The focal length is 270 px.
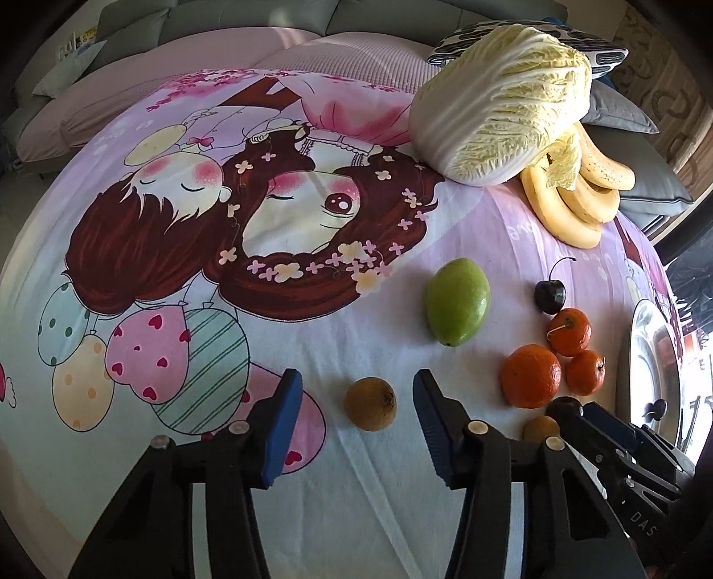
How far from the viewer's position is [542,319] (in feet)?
0.579

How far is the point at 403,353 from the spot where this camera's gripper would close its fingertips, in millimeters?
35

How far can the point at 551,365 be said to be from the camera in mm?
128

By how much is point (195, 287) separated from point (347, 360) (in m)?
0.101

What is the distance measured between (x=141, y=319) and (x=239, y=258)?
7.5 cm

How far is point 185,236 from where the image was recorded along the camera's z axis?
15.5cm

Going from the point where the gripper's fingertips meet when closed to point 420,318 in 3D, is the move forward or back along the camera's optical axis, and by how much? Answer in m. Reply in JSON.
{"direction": "forward", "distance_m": 0.030}

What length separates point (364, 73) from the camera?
1.068ft

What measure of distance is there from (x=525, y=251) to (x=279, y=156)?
0.715ft

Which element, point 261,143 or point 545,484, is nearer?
point 545,484

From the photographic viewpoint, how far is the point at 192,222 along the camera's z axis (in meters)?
0.159

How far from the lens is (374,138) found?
9.05 inches

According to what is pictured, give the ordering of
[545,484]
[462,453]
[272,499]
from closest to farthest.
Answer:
[545,484], [462,453], [272,499]

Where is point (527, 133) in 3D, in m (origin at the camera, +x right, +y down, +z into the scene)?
(0.121, -0.122, 0.136)

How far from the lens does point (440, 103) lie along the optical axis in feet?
0.507

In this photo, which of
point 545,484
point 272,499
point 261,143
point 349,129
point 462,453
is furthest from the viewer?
point 349,129

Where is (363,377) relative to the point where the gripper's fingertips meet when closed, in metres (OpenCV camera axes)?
(0.005, 0.003, 0.011)

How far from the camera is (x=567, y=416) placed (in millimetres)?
132

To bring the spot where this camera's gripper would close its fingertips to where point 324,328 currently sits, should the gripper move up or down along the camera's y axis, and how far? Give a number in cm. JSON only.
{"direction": "up", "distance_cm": 2.3}

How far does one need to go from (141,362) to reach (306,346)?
10.1cm

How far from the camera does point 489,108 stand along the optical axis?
5.25 inches

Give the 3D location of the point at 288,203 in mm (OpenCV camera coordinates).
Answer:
(-47, -71, 177)

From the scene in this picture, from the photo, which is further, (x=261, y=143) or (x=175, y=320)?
(x=261, y=143)

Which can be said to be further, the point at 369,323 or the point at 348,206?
the point at 348,206

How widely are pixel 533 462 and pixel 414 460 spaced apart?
0.254 feet

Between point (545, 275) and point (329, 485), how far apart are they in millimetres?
226

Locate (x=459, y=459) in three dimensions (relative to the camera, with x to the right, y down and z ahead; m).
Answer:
(0.031, 0.046, 0.068)
